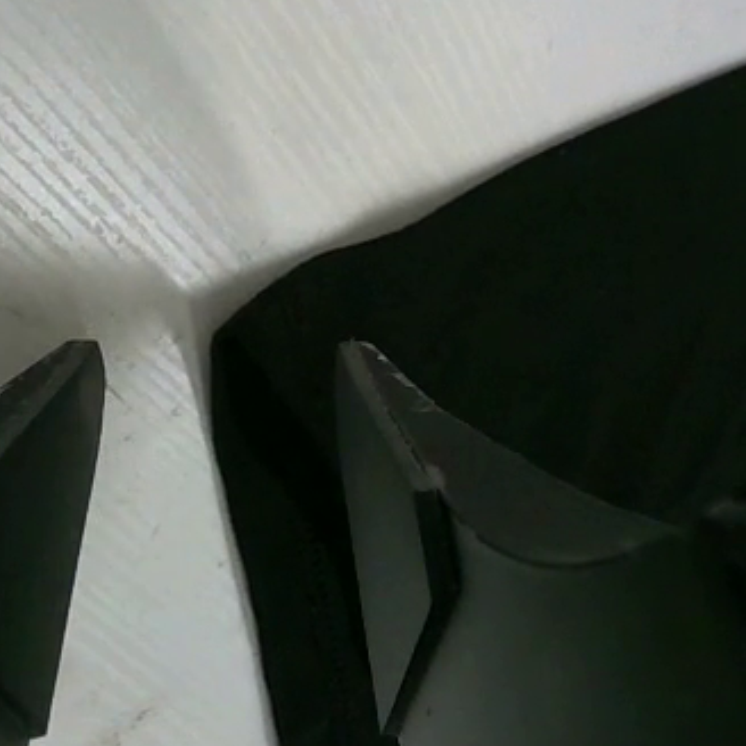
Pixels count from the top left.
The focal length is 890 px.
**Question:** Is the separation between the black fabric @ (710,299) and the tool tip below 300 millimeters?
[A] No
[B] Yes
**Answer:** B

